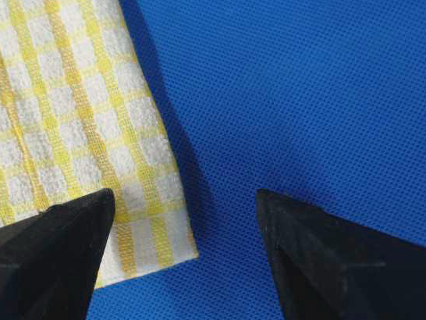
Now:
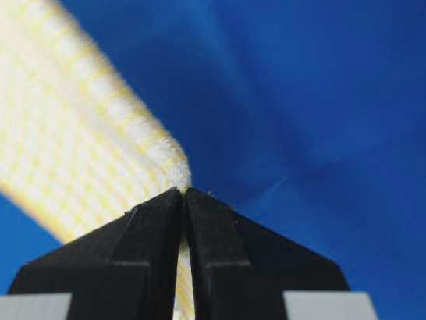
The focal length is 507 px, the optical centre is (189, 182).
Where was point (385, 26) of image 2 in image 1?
out of view
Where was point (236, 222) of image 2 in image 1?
on the gripper
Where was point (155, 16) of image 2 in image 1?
out of view
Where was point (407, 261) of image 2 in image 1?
out of view
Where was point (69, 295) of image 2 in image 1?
on the gripper
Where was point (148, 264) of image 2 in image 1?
on the gripper
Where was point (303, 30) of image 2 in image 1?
out of view
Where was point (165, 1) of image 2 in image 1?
out of view
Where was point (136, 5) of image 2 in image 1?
out of view
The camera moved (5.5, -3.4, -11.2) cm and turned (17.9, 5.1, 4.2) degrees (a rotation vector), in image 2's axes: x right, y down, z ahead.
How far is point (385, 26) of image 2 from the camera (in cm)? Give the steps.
Same point in image 1: out of view, so can't triangulate
Estimated depth: about 33.3 cm
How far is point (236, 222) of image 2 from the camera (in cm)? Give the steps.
Same point in image 1: it moves with the camera, so can't triangulate
Estimated depth: about 11.3 cm
